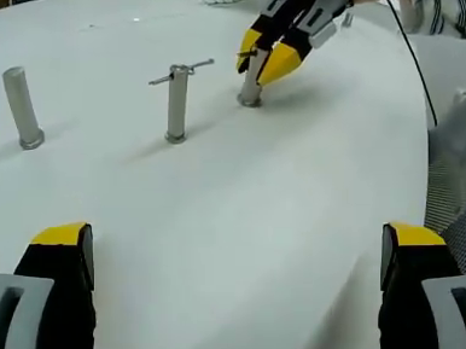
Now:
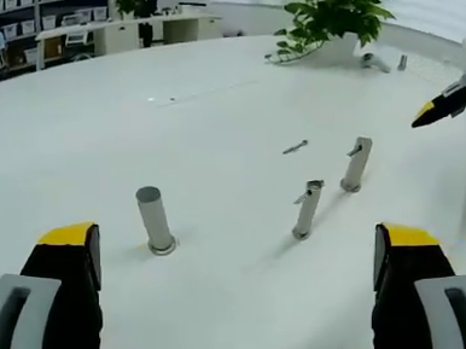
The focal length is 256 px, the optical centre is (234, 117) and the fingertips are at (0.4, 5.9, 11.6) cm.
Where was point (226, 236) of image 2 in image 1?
[96, 133]
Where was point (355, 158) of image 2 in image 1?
[249, 73]
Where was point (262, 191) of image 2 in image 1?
[148, 97]
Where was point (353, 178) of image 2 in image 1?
[249, 89]
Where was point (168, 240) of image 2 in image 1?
[35, 133]
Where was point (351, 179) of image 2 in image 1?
[248, 91]
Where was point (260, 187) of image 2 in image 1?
[147, 94]
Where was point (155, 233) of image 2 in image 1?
[23, 126]
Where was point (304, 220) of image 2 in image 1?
[176, 117]
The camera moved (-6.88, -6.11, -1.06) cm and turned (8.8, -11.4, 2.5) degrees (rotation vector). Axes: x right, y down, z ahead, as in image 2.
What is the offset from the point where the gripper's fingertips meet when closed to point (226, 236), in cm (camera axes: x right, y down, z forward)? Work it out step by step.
In image 1: (96, 133)
Lens distortion: too large to triangulate
Depth ≈ 21.9 cm
Right of the camera ≈ -0.7 cm
Down from the camera ≈ 11.0 cm
Offset = (right, down, depth) − fingertips = (-0.7, 11.0, 21.9) − (0.4, 5.9, 11.6) = (-1.1, 5.1, 10.3) cm
Between the fingers? no
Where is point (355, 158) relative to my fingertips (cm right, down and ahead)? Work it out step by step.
In image 1: (249, 73)
Lens distortion: too large to triangulate
Depth ≈ 25.9 cm
Right of the camera ≈ 13.5 cm
Down from the camera ≈ 4.6 cm
Offset = (right, down, depth) − fingertips = (13.5, 4.6, 25.9) − (0.4, 5.9, 11.6) = (13.1, -1.3, 14.3) cm
Between the fingers? no
